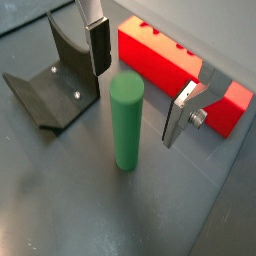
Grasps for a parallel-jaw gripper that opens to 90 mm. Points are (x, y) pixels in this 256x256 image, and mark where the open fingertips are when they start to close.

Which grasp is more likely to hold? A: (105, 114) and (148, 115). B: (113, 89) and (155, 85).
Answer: A

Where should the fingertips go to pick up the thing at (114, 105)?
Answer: [[102, 115], [151, 115]]

